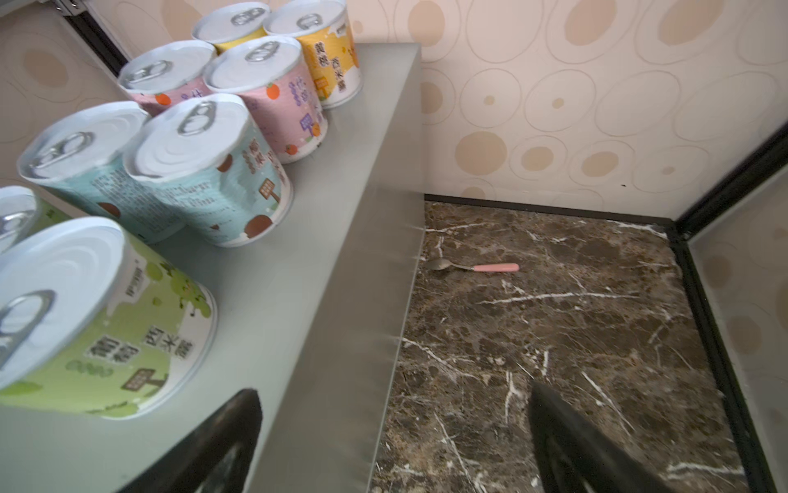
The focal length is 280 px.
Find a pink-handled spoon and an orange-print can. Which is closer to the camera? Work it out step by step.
Pink-handled spoon: at (439, 264), depth ~ 55.7 cm
Orange-print can: at (313, 21), depth ~ 23.4 cm
Compare the depths: 23.4 < 55.7
Closer to the camera: orange-print can
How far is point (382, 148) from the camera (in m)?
0.24
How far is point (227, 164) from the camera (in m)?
0.16
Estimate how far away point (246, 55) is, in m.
0.22
